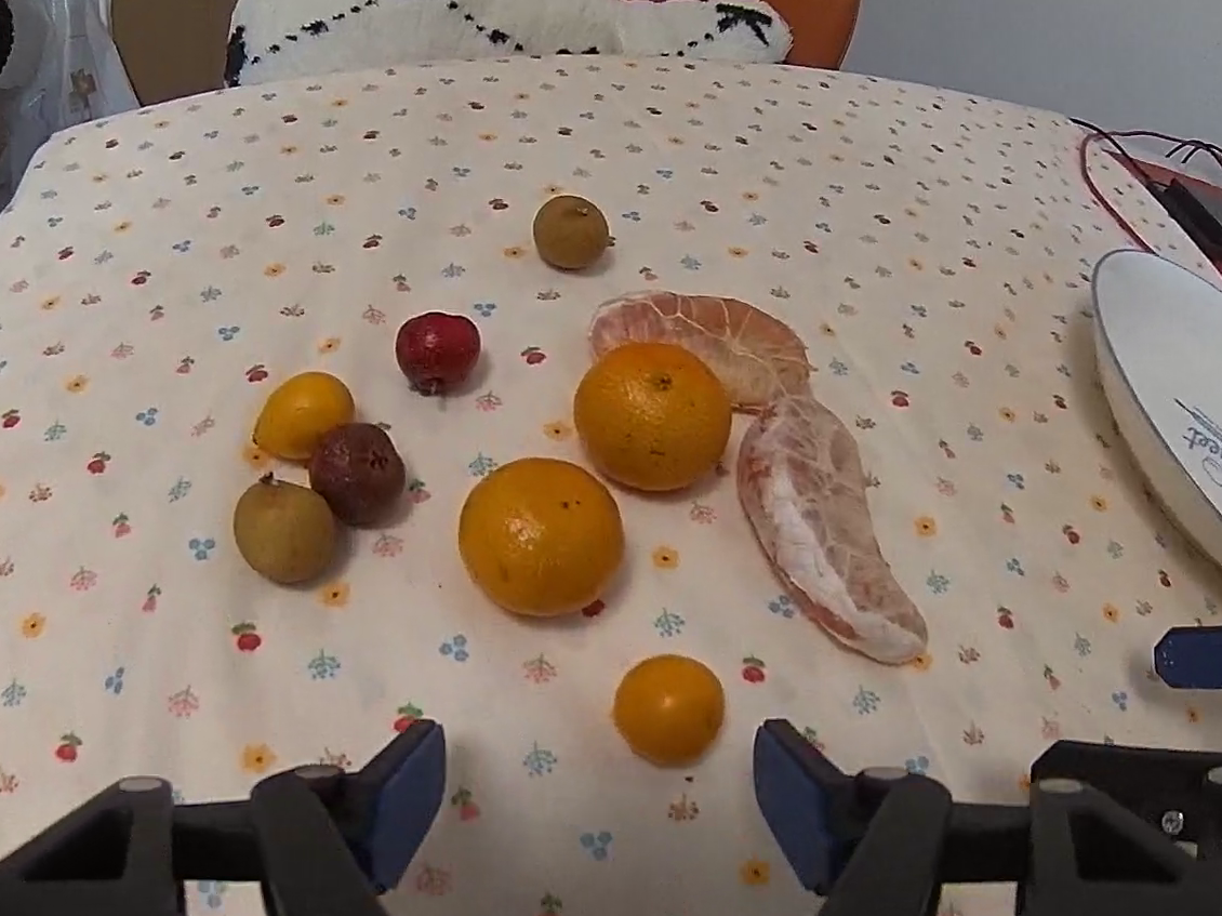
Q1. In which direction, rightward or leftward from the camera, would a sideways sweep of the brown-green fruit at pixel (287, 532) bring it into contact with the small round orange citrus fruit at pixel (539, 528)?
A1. rightward

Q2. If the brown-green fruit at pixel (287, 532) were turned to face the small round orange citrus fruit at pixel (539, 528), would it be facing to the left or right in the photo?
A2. right

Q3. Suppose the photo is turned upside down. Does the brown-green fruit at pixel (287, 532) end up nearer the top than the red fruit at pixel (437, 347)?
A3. yes

